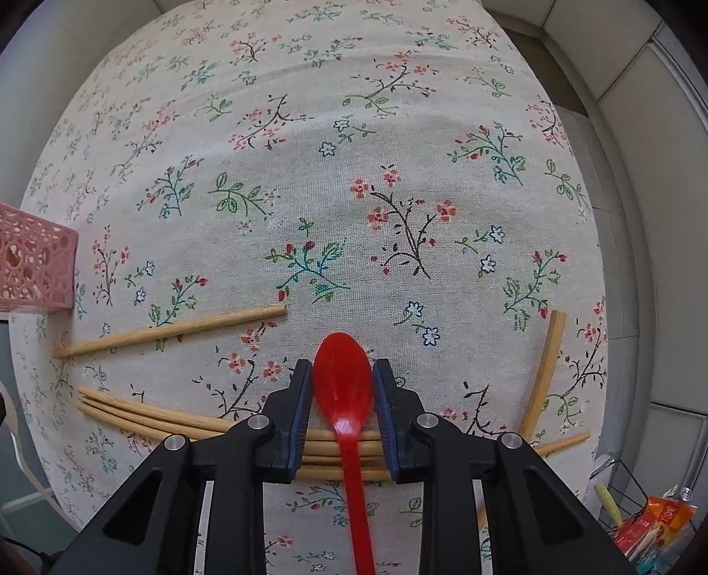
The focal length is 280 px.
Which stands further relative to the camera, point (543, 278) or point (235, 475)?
point (543, 278)

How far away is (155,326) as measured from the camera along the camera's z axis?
13.8 cm

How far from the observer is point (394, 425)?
0.079m

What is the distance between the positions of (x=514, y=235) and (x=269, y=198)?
0.135 metres

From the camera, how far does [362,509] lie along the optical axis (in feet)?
0.358

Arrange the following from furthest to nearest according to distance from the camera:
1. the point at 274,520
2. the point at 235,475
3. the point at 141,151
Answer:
the point at 141,151 > the point at 274,520 > the point at 235,475

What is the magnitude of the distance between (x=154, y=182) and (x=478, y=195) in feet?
0.682

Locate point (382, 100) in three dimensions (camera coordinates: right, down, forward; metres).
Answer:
(0.019, -0.118, 0.149)

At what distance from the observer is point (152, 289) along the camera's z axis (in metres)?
0.141

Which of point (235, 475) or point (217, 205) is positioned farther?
point (217, 205)

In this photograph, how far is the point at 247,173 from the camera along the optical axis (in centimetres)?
14.5

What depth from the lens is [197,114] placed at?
0.159 m

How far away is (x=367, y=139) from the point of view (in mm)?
144

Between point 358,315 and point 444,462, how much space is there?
83 millimetres

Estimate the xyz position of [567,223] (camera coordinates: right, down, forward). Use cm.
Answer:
(13.0, -4.0, 13.1)

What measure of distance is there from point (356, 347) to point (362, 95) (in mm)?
153

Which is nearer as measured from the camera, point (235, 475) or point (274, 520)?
point (235, 475)

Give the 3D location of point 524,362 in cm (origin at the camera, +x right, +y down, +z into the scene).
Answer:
(9.1, 3.9, 12.6)

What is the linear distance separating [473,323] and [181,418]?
0.553ft

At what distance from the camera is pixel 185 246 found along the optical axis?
0.142 metres

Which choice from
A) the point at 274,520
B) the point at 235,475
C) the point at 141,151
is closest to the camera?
the point at 235,475

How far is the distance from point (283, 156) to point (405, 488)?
198 millimetres

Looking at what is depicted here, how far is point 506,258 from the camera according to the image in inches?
5.21
